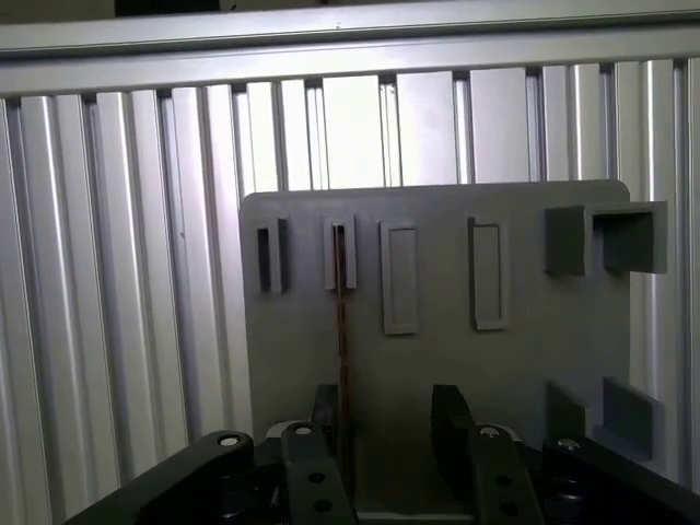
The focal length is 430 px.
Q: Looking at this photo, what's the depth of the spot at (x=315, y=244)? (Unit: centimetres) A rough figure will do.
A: 22 cm
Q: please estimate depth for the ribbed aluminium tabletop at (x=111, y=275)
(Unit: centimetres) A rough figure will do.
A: 23 cm
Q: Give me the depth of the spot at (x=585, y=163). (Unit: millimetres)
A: 232 mm
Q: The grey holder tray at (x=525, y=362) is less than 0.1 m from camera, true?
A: no
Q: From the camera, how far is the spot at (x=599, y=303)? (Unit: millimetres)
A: 230 mm
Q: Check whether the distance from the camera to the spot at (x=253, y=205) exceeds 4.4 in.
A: yes
